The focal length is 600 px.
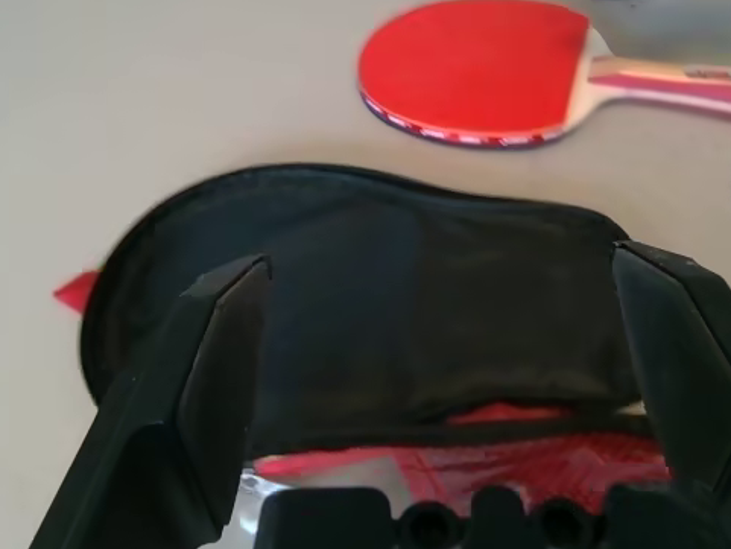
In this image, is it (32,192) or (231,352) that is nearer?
(231,352)

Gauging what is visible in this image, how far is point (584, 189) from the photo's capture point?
33.4 cm

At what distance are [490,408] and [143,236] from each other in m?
0.20

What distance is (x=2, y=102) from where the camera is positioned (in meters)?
0.43

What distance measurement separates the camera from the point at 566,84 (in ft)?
1.22

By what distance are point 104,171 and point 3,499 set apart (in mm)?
197

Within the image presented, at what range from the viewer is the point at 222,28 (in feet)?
1.53

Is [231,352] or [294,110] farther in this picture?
[294,110]

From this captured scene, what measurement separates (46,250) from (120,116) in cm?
11.6

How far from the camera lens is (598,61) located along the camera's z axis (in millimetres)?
377

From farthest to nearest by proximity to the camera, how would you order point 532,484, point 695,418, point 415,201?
point 415,201 > point 532,484 > point 695,418

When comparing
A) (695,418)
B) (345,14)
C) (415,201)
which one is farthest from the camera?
(345,14)

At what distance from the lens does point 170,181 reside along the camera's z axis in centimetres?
36.7

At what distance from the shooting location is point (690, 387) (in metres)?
0.09

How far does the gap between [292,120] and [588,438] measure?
0.27m

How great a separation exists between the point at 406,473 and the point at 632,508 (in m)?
0.18

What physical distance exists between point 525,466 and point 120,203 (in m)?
0.27

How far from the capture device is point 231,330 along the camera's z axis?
10.3cm

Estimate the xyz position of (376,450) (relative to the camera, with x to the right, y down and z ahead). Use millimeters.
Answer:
(5, 70, 242)

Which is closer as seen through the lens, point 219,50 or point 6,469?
point 6,469

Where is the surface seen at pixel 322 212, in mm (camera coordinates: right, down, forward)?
(-23, -35, 337)

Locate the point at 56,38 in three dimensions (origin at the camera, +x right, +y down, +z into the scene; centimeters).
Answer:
(-24.1, -18.5, 47.6)

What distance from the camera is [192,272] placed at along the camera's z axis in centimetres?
32.2
